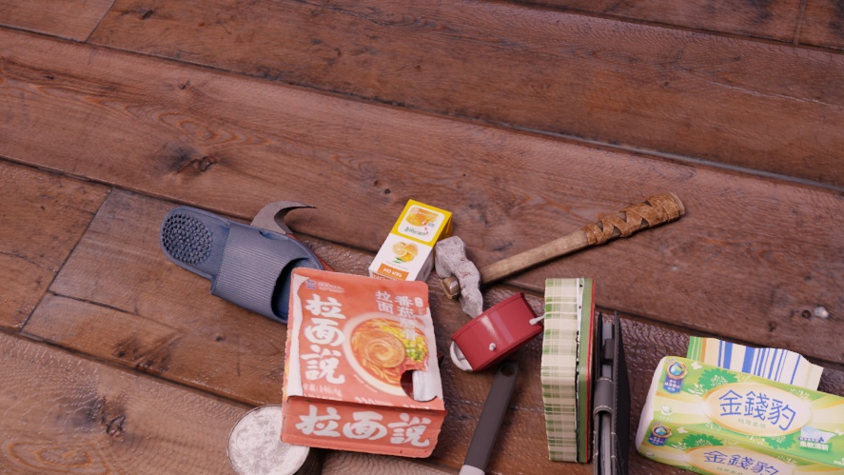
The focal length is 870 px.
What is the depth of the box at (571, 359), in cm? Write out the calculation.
Edges: (571, 277), (562, 462)
Actual size parallel to the image plane ≈ 18.7 cm
Size in the image = sqrt((571 - 562)^2 + (462 - 277)^2) = 185 px
Distance = focal length * actual size / size in the image = 870 * 18.7 / 185 = 87.9 cm
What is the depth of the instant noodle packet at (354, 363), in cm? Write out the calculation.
Edges: (363, 275), (363, 451)
Actual size parallel to the image plane ≈ 19.1 cm
Size in the image = 451 - 275 = 176 px
Distance = focal length * actual size / size in the image = 870 * 19.1 / 176 = 94.4 cm
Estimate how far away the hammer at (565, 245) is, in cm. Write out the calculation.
Edges: (443, 285), (682, 202)
Actual size parallel to the image plane ≈ 30.7 cm
Size in the image = sqrt((682 - 443)^2 + (285 - 202)^2) = 253 px
Distance = focal length * actual size / size in the image = 870 * 30.7 / 253 = 105.6 cm
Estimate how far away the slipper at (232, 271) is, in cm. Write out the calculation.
Edges: (180, 206), (319, 268)
Actual size parallel to the image plane ≈ 18.4 cm
Size in the image = sqrt((319 - 180)^2 + (268 - 206)^2) = 152 px
Distance = focal length * actual size / size in the image = 870 * 18.4 / 152 = 105.3 cm
